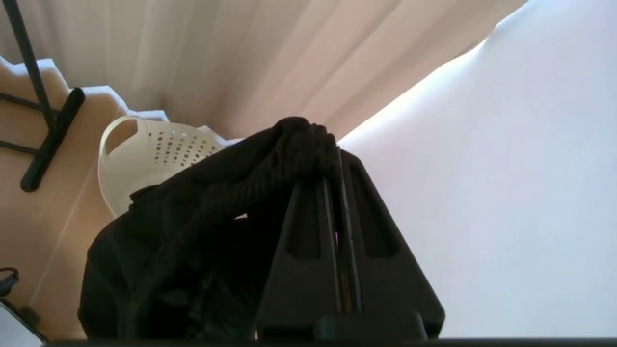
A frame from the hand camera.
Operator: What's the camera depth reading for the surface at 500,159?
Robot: Roughly 66.3 centimetres.
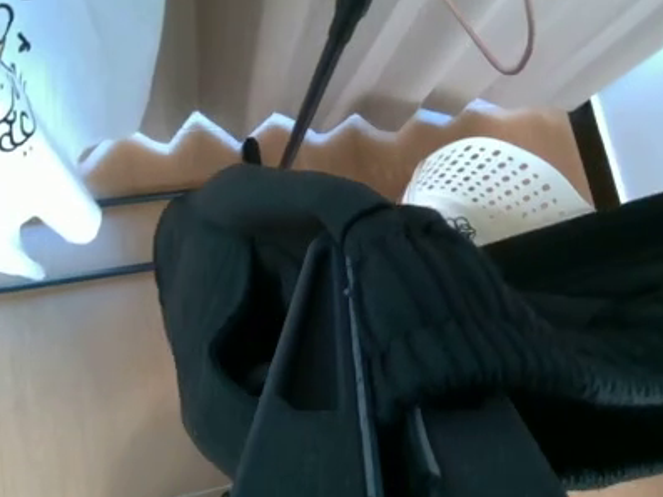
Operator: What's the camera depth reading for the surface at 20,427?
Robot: Roughly 111.2 centimetres.
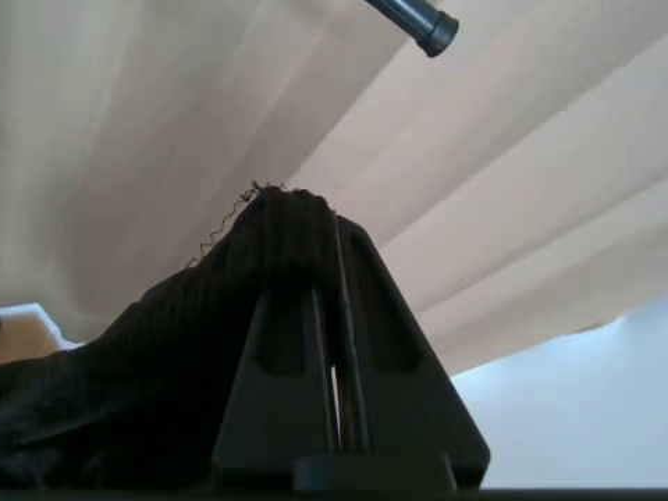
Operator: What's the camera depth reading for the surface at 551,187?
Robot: Roughly 62.2 centimetres.
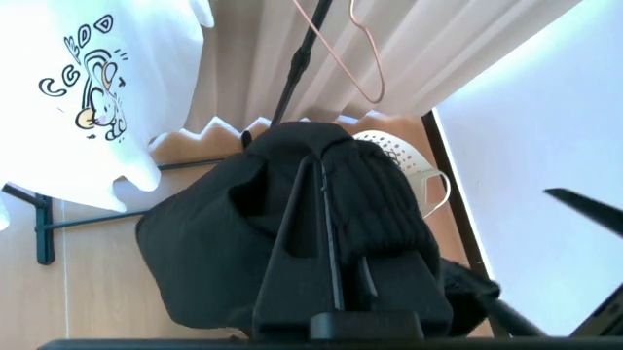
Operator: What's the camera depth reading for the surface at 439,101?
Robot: Roughly 158.9 centimetres.
